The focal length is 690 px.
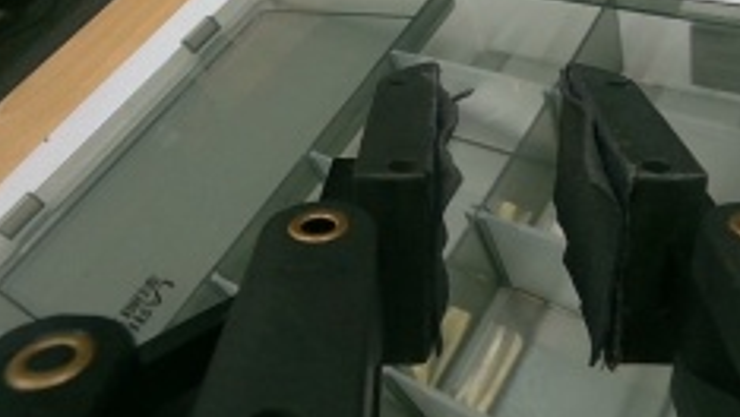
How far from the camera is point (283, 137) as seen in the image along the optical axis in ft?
0.969

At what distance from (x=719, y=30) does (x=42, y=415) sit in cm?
21.4

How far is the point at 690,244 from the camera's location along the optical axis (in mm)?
78

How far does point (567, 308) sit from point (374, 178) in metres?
0.140

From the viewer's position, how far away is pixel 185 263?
27.2 cm

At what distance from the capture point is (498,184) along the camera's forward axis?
19.3 centimetres

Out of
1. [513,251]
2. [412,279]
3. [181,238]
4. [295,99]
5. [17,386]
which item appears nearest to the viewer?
[17,386]

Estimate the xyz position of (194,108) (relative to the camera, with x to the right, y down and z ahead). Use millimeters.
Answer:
(-80, -47, 327)

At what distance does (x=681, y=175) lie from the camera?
0.076 metres

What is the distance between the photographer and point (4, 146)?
15.90 inches

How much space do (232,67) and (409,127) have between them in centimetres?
25.9

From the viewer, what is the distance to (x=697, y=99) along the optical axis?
224 mm

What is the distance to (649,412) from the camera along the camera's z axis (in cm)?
18.0

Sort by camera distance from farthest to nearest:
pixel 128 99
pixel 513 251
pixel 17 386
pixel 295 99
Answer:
pixel 128 99
pixel 295 99
pixel 513 251
pixel 17 386

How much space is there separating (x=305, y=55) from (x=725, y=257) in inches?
10.79

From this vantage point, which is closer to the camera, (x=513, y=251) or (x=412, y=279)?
(x=412, y=279)

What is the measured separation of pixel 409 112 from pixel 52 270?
0.786 ft

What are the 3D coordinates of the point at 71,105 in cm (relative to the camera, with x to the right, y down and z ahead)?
(-16.7, -5.9, 40.7)

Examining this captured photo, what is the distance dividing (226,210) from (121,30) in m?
0.216

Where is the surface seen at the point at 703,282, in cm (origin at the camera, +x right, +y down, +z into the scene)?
(3.6, 0.8, 7.1)

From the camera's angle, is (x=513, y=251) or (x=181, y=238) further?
(x=181, y=238)

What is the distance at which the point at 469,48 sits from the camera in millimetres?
264

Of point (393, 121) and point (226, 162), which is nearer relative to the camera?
point (393, 121)
